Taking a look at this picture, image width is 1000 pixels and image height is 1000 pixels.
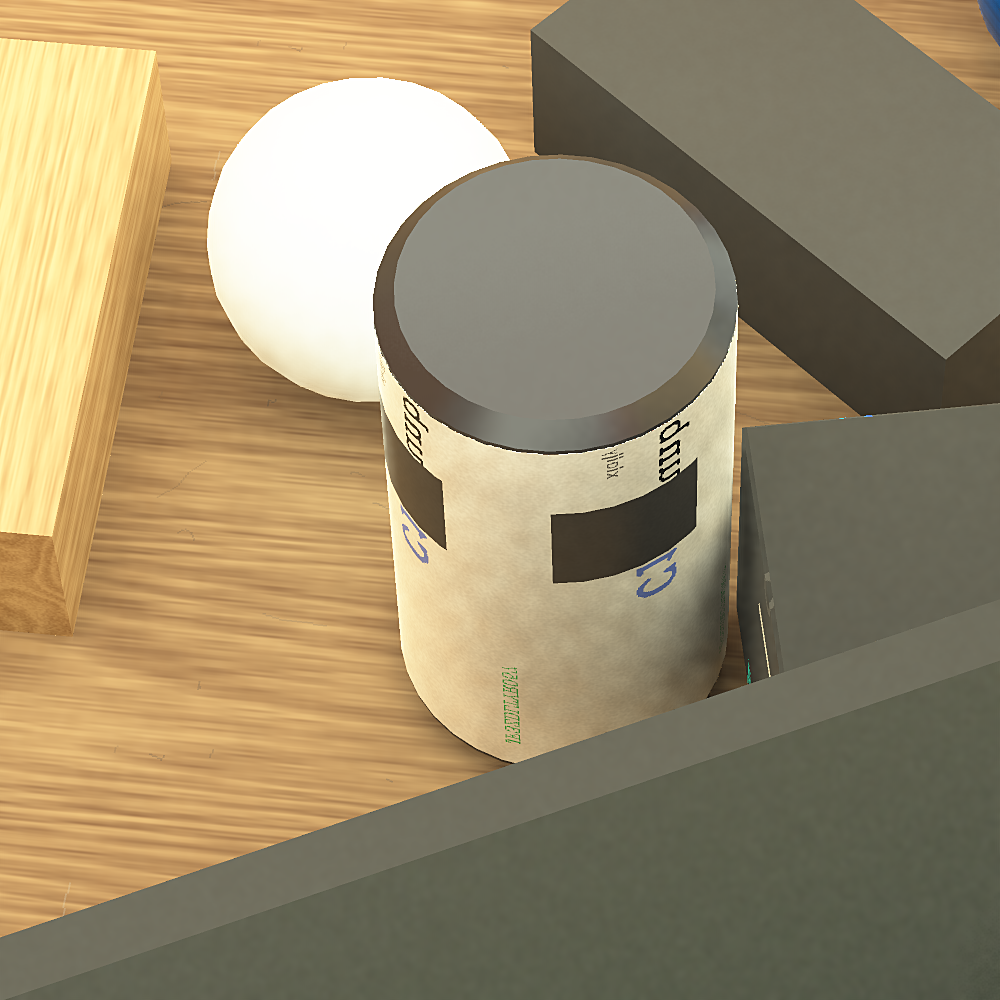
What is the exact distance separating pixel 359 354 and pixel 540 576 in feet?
0.305

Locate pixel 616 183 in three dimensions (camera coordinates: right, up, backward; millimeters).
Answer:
(21, 58, -814)

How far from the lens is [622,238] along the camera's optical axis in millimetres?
807

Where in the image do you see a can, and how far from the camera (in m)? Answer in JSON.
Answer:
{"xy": [558, 450], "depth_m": 0.787}

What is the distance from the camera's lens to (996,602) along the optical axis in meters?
0.707

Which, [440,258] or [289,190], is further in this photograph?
[289,190]

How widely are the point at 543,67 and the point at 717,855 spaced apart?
270 millimetres

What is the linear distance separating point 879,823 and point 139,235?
0.275 metres

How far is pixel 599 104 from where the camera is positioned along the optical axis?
3.066 feet

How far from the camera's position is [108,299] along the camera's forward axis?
913 millimetres

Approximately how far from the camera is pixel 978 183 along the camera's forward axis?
2.993ft

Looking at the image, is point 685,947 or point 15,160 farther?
point 15,160

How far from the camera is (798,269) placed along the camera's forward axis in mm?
912

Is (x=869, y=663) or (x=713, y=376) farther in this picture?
(x=713, y=376)

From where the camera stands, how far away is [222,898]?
2.236 feet

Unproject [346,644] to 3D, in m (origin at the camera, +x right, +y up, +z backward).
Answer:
(-0.031, -0.029, -0.905)

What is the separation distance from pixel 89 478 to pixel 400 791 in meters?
0.093

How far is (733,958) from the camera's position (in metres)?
0.753
